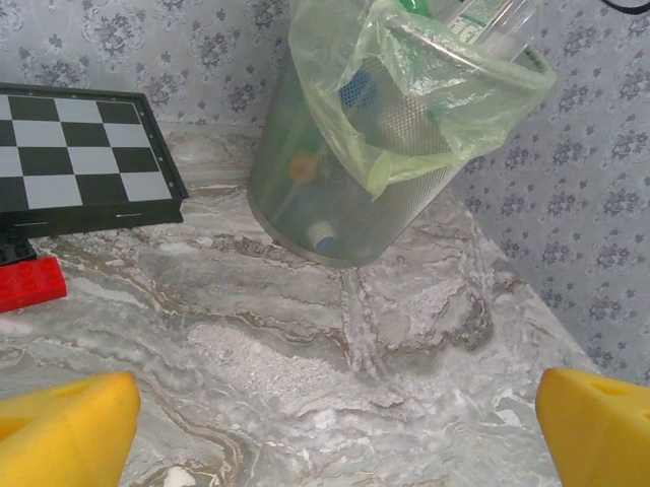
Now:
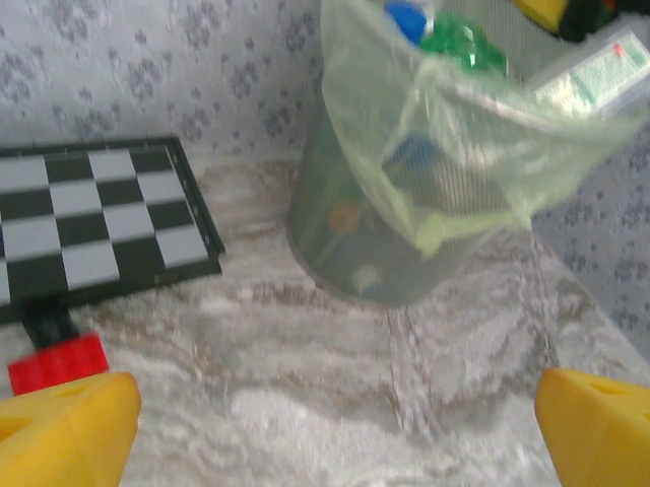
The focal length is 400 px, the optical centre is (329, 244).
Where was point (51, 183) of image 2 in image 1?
[14, 118]
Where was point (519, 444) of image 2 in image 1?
[456, 388]
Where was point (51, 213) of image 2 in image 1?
[13, 144]
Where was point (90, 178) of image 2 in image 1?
[56, 118]
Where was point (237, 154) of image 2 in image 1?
[201, 125]
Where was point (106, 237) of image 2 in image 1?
[69, 170]
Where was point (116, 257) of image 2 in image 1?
[79, 187]
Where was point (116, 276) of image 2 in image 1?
[79, 202]
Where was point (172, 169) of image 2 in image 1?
[138, 123]
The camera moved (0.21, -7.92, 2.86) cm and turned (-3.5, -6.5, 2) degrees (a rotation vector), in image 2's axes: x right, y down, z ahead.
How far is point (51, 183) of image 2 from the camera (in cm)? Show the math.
Same point in image 1: (14, 118)
Lens distortion: small
Without the rotation = (14, 118) rotated by (3.5, 6.5, -2) degrees = (72, 111)
Parallax in y = 111 - 183 = -72 px
Pixels from centre = 111 - 244 = -133 px
Depth = (focal length * move down - pixels from centre * move ahead) / parallax = (400 * (-7.92) - (-133) * 2.86) / (-72) = (-3168 - (-380.38)) / (-72) = -2787.62 / (-72) = 38.7 cm
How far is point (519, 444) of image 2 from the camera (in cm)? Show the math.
Same point in image 1: (456, 388)
Lens distortion: small
Without the rotation = (456, 388) rotated by (3.5, 6.5, -2) degrees = (510, 361)
Parallax in y = 361 - 444 = -83 px
Pixels from centre = 361 - 244 = 117 px
Depth = (focal length * move down - pixels from centre * move ahead) / parallax = (400 * (-7.92) - 117 * 2.86) / (-83) = (-3168 - 334.62) / (-83) = -3502.62 / (-83) = 42.2 cm
